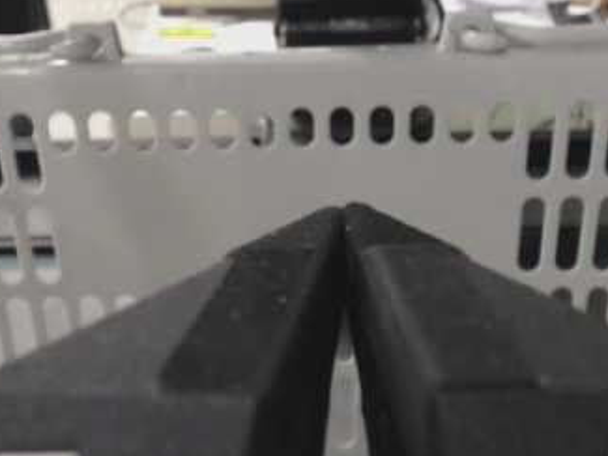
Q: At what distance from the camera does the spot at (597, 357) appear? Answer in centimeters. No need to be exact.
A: 9 centimeters
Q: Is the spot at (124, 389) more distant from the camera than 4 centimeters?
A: yep
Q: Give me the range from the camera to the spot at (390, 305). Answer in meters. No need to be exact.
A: 0.11 meters
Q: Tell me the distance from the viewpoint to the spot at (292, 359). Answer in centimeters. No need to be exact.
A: 10 centimeters
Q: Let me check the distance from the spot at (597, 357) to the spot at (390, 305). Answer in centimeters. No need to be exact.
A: 2 centimeters
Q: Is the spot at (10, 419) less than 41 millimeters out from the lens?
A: nope
